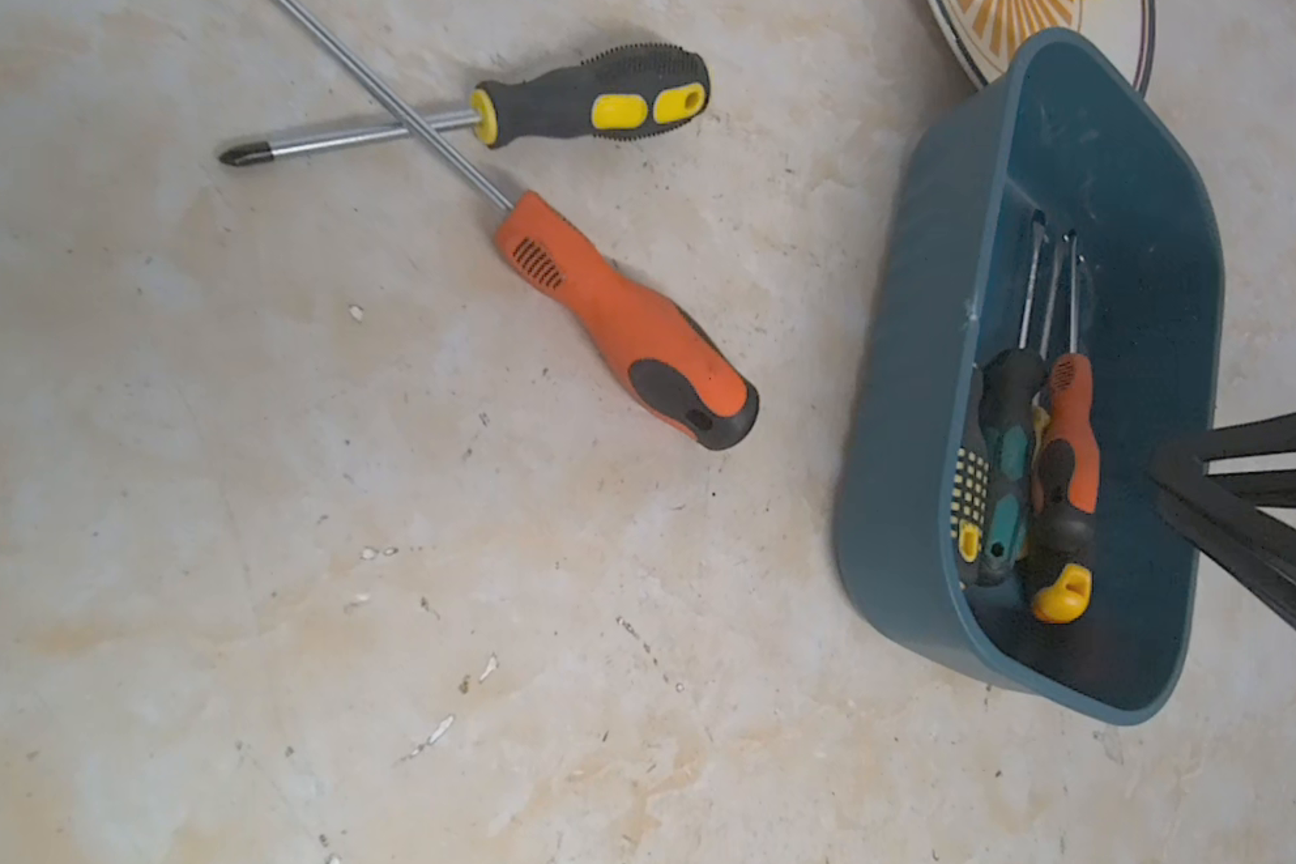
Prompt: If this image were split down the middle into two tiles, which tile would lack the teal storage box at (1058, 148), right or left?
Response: left

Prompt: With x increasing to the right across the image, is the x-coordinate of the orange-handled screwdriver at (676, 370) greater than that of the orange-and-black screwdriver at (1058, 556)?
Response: no

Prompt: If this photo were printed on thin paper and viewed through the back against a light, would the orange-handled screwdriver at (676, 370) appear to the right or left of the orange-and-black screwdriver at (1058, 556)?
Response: right

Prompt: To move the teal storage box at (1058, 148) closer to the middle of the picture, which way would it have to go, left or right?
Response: left

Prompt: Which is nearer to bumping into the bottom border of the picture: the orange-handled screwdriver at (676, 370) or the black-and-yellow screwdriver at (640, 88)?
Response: the orange-handled screwdriver

